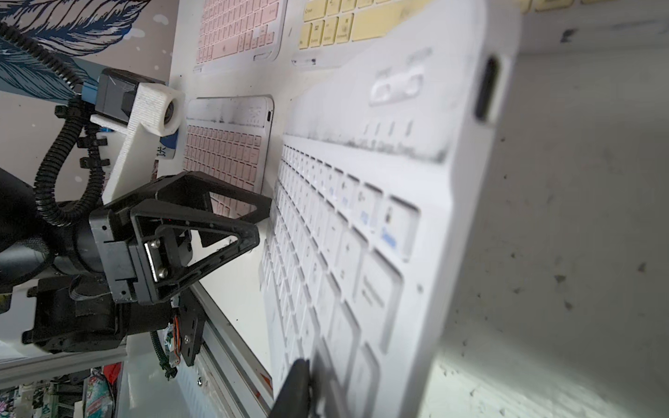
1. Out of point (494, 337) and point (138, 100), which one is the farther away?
point (138, 100)
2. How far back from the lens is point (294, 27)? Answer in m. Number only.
0.284
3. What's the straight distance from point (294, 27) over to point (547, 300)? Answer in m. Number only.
0.275
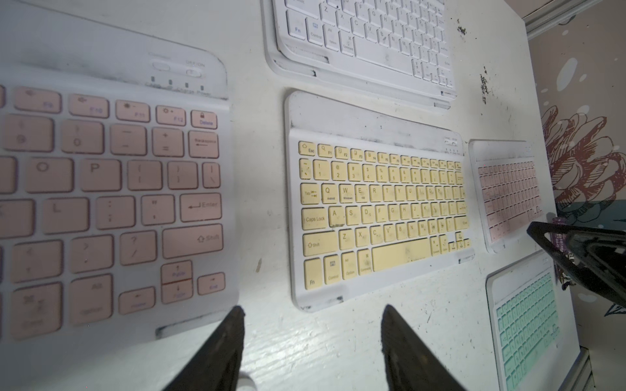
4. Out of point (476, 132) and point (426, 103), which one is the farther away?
point (476, 132)
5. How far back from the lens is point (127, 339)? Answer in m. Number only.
0.100
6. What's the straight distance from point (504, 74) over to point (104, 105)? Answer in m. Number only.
0.593
